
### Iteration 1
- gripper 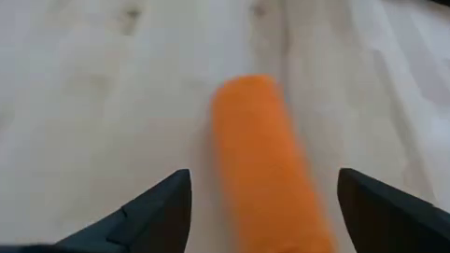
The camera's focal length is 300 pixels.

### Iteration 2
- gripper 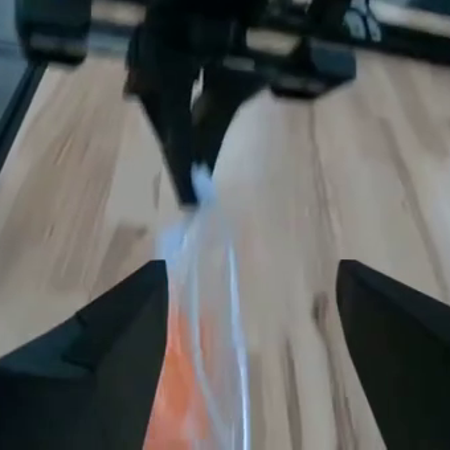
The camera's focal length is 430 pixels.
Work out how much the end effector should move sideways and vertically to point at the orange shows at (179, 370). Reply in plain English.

Jog 37 mm to the left and 156 mm down.

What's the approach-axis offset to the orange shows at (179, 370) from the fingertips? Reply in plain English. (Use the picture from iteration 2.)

Approximately 147 mm.

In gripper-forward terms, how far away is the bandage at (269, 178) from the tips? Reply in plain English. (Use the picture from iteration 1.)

The bandage at (269, 178) is 30 mm ahead.

